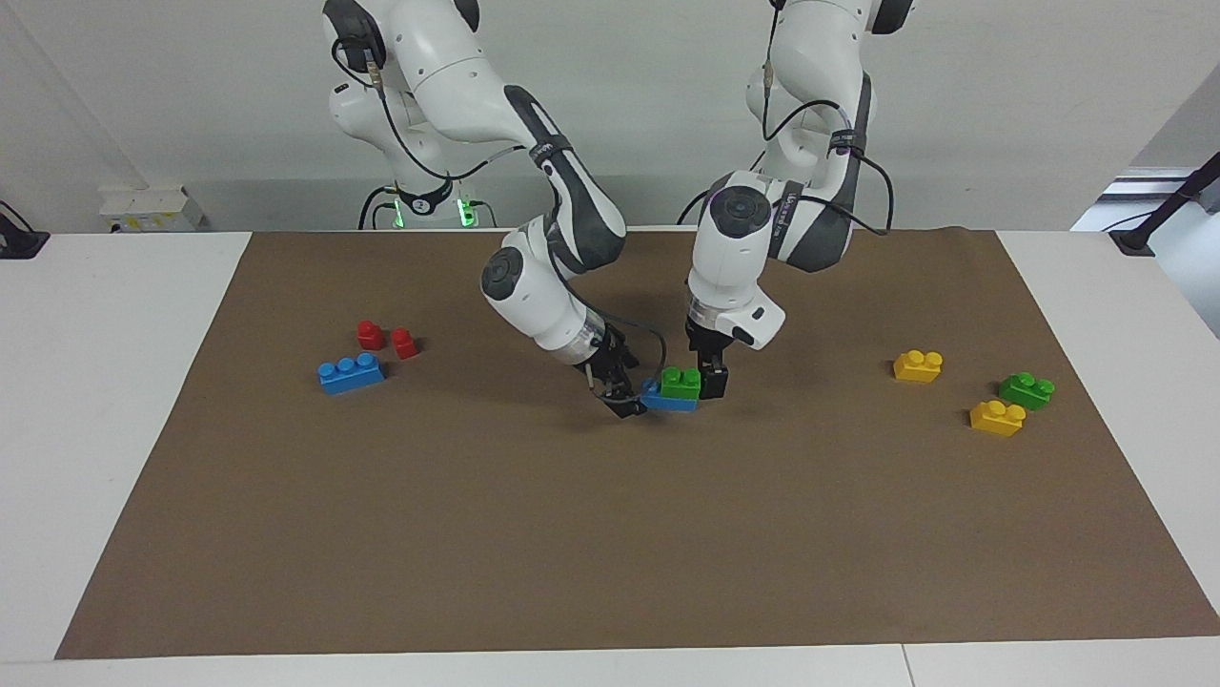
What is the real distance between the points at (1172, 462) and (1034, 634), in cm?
43.0
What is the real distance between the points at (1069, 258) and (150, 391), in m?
1.786
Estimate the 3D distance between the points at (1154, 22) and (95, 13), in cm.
272.4
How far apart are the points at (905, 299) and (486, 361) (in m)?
0.814
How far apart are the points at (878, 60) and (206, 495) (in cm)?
185.3
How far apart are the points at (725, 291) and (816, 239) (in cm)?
12.3
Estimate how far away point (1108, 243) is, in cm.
126.3
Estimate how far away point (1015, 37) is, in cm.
159.1
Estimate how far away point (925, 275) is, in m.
1.182
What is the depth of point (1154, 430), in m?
0.996
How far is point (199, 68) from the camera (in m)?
1.557
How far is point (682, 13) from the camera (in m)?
1.503
